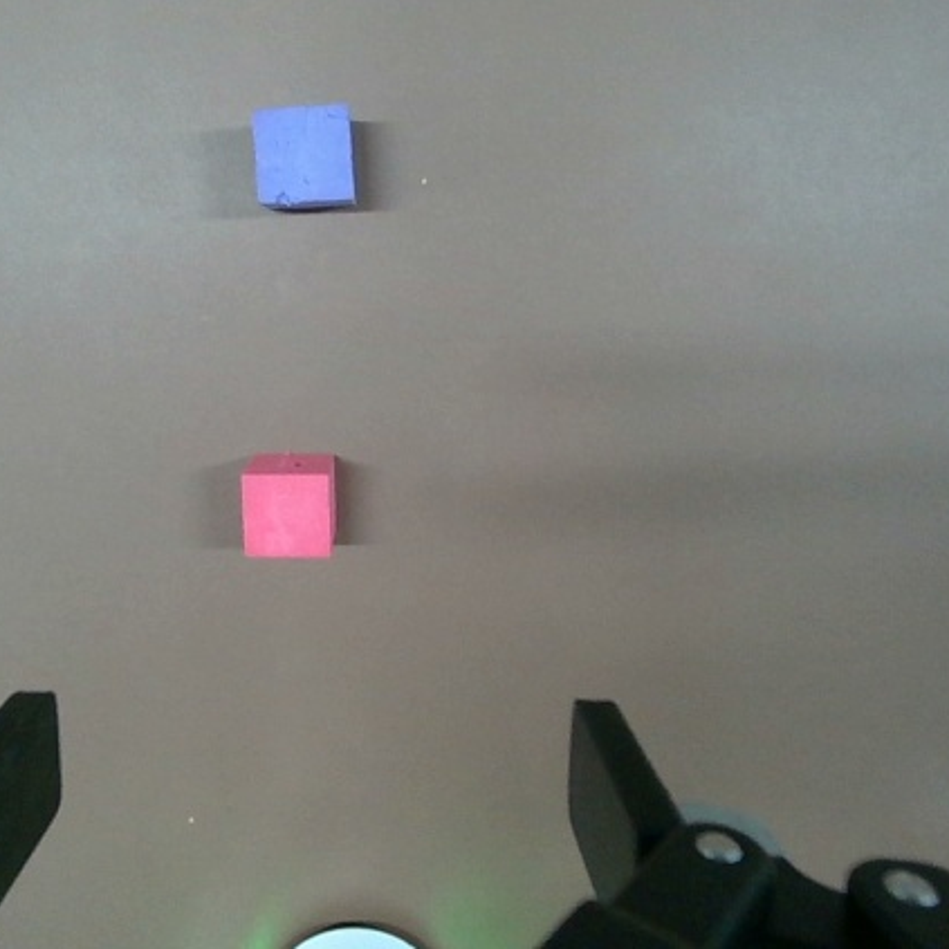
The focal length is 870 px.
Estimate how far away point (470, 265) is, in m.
0.618
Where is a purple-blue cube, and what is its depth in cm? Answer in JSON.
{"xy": [301, 155], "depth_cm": 54.7}
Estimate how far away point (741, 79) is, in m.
0.593
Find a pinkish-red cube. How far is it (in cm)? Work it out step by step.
Position in the image: (290, 503)
Endpoints: (241, 505), (337, 505)
Span in pixels = 337 − 241 = 96 px
Real span ≈ 6.6 cm
Distance = focal length × real span ÷ span in pixels = 870 × 6.6 ÷ 96 = 59.8 cm
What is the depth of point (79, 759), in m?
0.693
